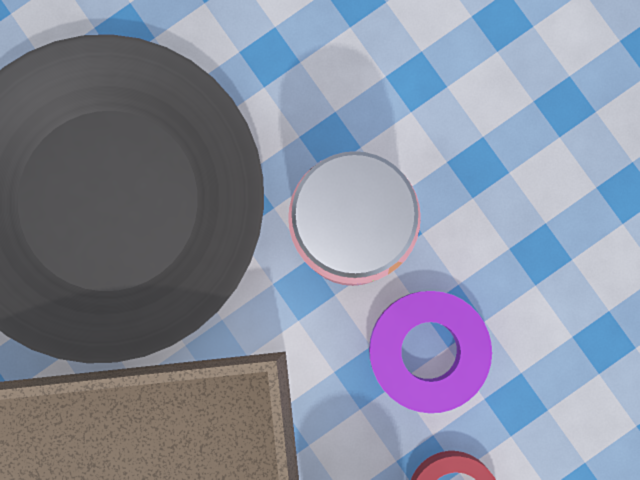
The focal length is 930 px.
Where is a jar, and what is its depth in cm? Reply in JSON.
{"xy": [354, 218], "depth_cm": 41.3}
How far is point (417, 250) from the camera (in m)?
0.52
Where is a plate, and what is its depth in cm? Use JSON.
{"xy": [120, 198], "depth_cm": 52.5}
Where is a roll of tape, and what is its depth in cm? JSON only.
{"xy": [463, 367], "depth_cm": 50.0}
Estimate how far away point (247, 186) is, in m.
0.51
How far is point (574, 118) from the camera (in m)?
0.53
